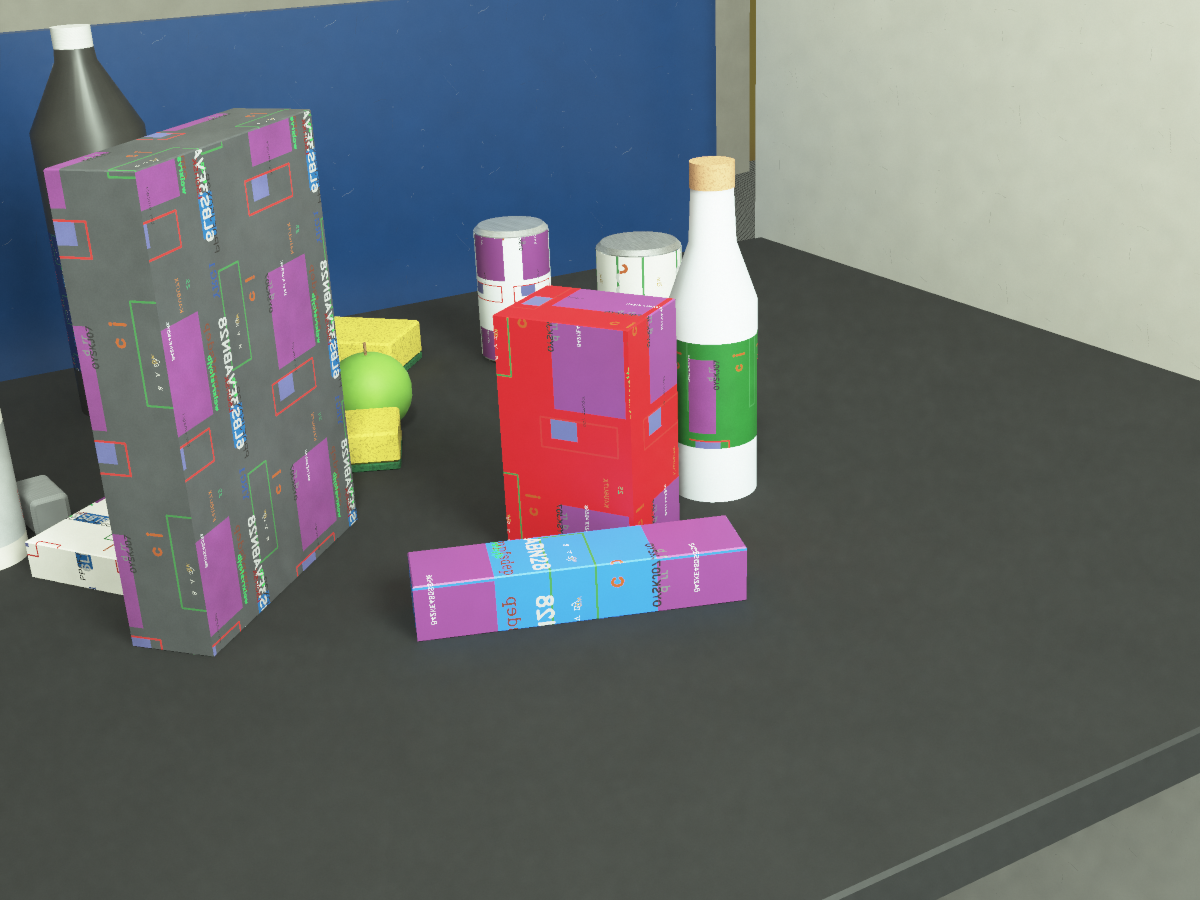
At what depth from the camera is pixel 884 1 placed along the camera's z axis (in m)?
1.393

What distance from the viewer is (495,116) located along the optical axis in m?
1.575

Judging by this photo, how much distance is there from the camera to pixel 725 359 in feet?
3.099

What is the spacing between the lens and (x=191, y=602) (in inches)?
31.62

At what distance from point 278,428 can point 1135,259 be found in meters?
0.744

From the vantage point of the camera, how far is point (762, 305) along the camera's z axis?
141.0 centimetres

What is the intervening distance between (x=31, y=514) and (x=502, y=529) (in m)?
0.321

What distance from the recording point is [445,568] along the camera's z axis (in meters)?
0.827

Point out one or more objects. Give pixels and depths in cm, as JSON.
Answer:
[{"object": "plug", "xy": [42, 503], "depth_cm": 96.4}]

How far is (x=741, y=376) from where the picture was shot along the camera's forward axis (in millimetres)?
954

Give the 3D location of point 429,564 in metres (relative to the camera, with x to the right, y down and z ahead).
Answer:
(-0.100, 0.067, 0.833)

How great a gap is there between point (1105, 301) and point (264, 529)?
0.767 metres

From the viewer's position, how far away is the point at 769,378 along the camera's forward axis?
1.213 meters

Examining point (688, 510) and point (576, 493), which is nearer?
point (576, 493)

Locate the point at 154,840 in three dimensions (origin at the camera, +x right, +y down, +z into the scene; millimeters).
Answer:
(-208, 182, 661)

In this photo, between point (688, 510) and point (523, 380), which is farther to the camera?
point (688, 510)

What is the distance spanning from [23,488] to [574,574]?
1.373 ft

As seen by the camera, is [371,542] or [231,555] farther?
[371,542]
